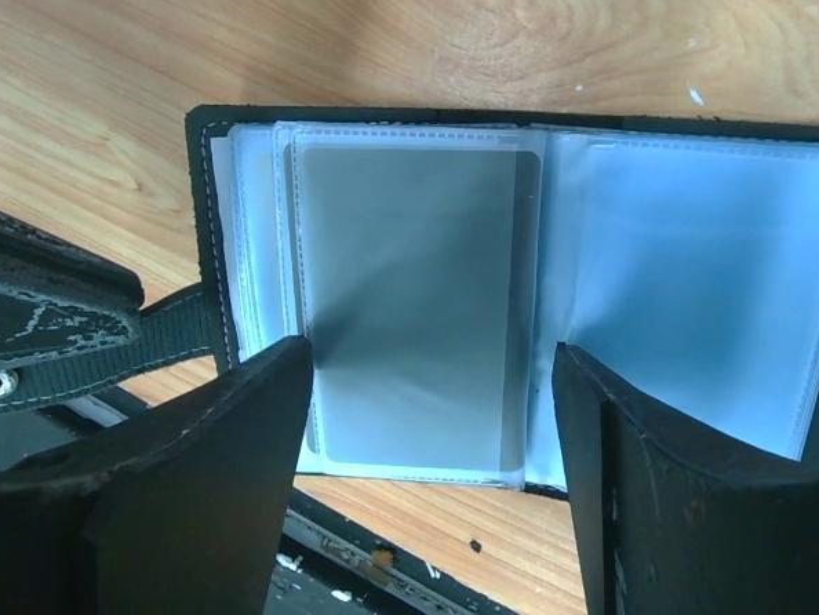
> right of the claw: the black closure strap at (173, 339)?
no
